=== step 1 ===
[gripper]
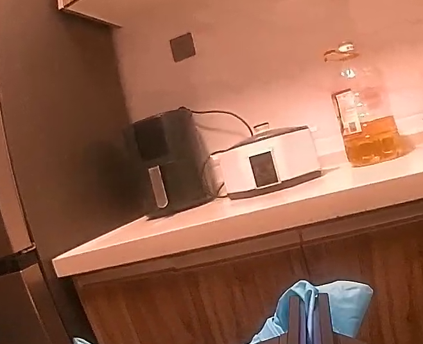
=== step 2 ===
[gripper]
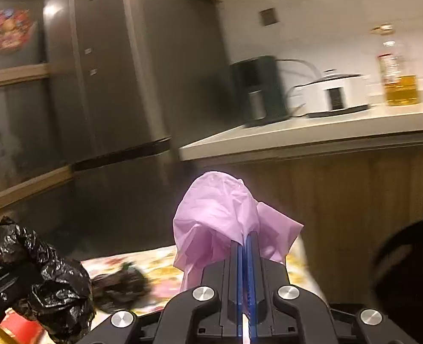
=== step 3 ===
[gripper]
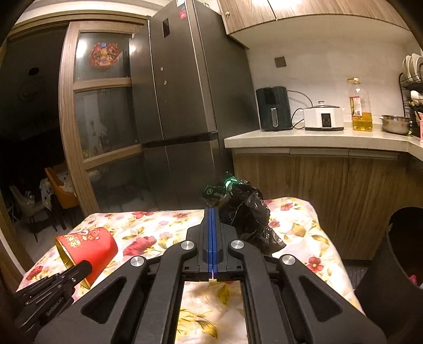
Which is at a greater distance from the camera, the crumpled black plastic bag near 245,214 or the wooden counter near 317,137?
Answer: the wooden counter
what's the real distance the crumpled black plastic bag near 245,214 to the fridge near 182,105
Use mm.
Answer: around 830 mm
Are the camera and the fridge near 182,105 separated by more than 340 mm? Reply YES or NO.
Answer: YES
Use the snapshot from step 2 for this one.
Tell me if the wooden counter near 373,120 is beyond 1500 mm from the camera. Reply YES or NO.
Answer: NO
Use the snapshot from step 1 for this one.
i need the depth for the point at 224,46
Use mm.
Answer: around 1370 mm
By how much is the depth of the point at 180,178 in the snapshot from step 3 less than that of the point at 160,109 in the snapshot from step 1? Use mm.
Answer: 444 mm
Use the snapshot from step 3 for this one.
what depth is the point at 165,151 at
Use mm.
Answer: around 1051 mm
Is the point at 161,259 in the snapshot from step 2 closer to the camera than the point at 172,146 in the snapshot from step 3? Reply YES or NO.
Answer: YES
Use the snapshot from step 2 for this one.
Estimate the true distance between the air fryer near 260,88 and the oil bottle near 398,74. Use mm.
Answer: around 602 mm
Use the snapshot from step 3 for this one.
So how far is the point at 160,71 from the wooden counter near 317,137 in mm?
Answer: around 948 mm
